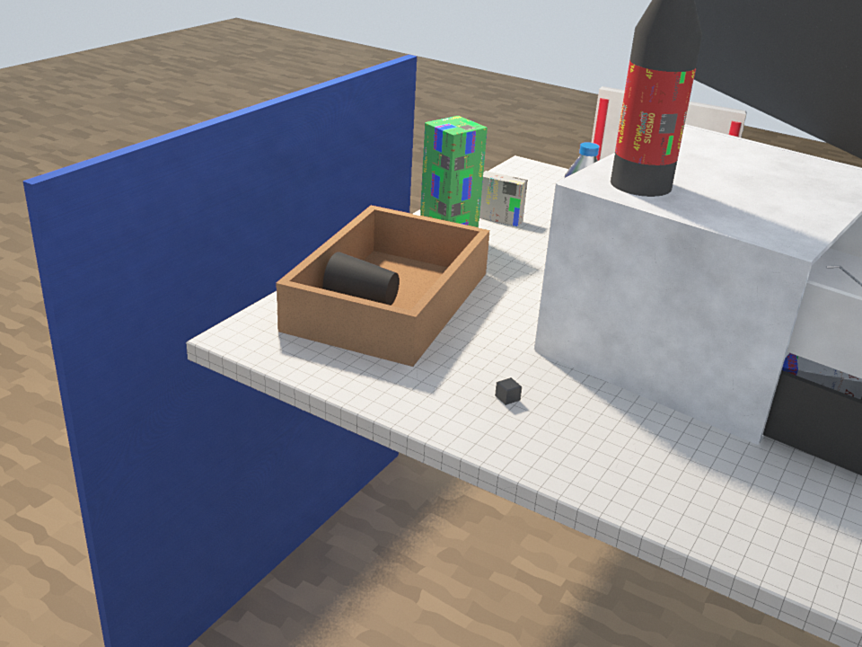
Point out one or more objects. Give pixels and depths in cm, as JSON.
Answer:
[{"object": "block", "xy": [508, 391], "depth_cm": 112.3}]

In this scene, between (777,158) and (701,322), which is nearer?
(701,322)

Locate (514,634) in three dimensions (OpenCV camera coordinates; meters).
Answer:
(0.182, 0.674, 1.993)

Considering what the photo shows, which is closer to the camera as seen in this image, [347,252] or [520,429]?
[520,429]

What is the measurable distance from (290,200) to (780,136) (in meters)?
4.197

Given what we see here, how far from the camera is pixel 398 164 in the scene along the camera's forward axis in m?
2.043

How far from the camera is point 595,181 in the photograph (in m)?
1.146

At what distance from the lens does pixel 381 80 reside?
1.884 metres

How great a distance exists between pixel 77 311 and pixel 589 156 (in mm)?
825

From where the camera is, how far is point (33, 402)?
8.625 feet

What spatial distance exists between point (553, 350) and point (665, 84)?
37.3 centimetres

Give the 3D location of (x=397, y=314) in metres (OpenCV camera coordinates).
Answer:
(-0.043, -0.011, 1.170)

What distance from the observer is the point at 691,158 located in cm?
124.0

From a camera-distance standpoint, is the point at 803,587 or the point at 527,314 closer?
the point at 803,587

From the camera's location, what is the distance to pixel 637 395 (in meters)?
1.168

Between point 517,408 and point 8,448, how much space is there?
1.812 meters

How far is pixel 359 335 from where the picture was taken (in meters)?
1.207

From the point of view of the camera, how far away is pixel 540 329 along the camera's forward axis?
1228mm
